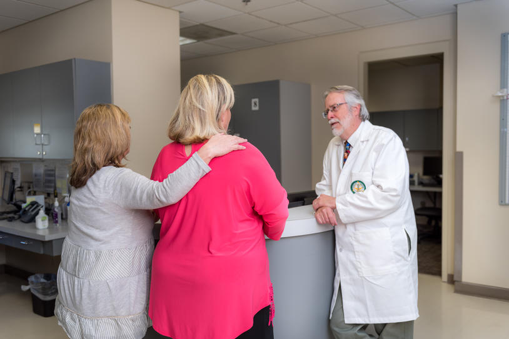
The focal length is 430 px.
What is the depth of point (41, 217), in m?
3.289
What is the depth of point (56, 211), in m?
3.441
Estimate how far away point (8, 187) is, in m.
4.234
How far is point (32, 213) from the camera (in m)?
3.566
